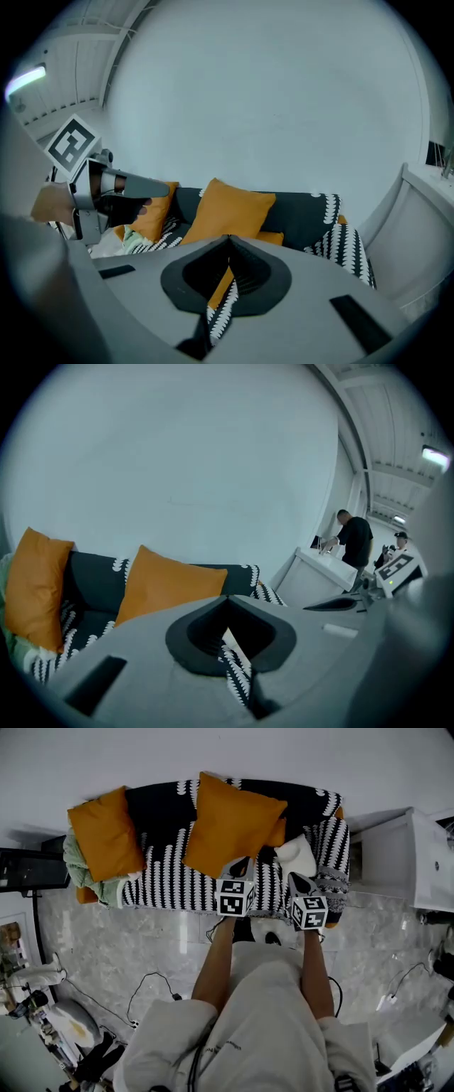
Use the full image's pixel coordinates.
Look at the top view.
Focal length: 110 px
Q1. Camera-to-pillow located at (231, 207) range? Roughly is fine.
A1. 0.42 meters

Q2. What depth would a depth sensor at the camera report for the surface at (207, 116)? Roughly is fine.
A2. 0.52 meters

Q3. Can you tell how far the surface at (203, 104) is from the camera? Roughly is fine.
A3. 0.51 meters

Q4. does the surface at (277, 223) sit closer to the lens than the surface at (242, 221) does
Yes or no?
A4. no

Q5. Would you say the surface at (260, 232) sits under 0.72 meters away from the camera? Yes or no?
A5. yes

